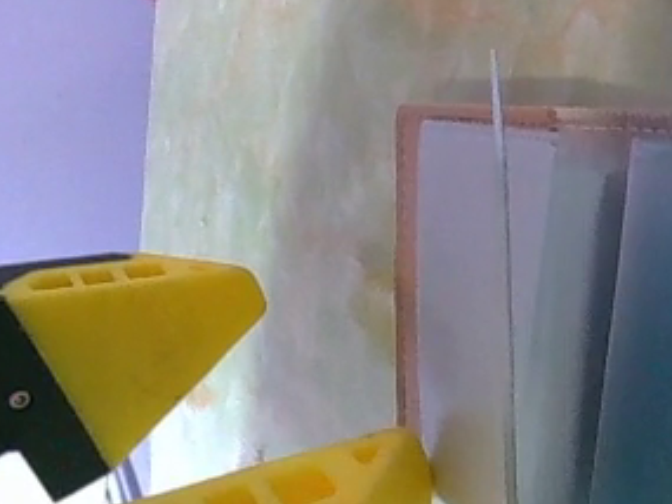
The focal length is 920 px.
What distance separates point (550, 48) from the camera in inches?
5.90

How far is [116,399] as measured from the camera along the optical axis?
0.840 ft

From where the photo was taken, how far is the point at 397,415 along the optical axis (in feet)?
0.662

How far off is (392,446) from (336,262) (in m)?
0.085

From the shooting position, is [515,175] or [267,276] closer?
[515,175]

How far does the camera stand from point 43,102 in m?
0.636

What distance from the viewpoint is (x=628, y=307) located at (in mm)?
116

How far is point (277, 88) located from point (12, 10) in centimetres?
37.5

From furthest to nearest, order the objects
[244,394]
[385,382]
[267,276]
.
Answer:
1. [244,394]
2. [267,276]
3. [385,382]

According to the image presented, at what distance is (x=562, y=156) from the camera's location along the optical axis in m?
0.132

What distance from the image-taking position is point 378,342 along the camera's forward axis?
22.0cm

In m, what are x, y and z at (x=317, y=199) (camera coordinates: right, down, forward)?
(-0.005, -0.015, 0.267)

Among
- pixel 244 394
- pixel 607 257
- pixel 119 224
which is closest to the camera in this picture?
pixel 607 257

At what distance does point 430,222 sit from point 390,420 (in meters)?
0.056

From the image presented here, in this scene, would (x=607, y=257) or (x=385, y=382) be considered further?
(x=385, y=382)

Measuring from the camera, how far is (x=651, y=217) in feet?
0.362

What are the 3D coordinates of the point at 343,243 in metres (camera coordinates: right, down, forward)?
(0.003, -0.002, 0.244)

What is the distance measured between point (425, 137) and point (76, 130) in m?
0.500

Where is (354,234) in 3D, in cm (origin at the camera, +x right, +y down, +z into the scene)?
(0.5, -0.5, 23.6)

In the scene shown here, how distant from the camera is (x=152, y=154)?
55.7 centimetres

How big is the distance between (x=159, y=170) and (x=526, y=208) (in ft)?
1.365

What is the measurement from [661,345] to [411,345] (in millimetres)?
84
